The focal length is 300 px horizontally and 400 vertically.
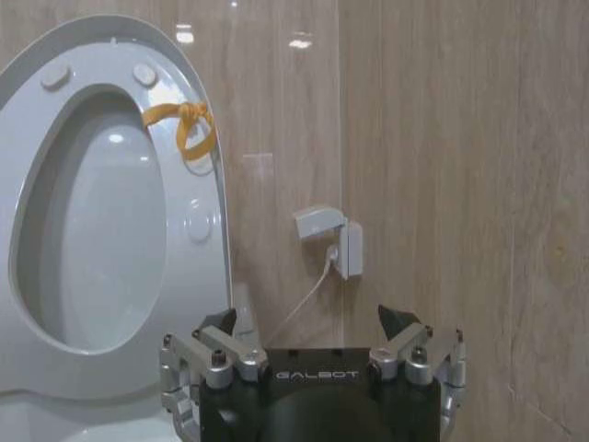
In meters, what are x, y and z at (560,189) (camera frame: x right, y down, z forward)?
(0.229, -0.024, 0.253)

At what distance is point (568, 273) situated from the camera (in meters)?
0.25

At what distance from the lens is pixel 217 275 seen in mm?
415

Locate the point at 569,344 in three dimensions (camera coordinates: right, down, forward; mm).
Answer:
(231, 75, 247)

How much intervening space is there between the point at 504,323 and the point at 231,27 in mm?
718

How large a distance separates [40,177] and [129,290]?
0.18m

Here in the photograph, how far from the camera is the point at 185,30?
28.00 inches

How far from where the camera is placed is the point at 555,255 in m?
0.26

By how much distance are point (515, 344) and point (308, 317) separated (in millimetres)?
486

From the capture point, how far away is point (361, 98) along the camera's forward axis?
2.249 feet

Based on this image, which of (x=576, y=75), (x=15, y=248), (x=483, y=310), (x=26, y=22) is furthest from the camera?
(x=26, y=22)

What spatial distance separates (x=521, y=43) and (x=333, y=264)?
1.685 ft

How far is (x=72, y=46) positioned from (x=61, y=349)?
1.231 feet

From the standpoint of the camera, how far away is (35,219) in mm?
430

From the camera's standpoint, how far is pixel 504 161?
0.31 metres

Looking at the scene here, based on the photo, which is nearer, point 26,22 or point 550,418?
point 550,418

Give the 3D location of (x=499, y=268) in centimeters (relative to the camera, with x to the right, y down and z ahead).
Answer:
(22.0, 3.4, 31.7)

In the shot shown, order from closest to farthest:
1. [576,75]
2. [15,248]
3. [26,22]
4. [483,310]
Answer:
[576,75] < [483,310] < [15,248] < [26,22]

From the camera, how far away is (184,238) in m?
0.42

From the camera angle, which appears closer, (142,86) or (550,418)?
(550,418)

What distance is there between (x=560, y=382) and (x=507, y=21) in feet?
0.88

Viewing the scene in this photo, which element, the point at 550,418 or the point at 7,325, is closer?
the point at 550,418

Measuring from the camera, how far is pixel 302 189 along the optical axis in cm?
73.9
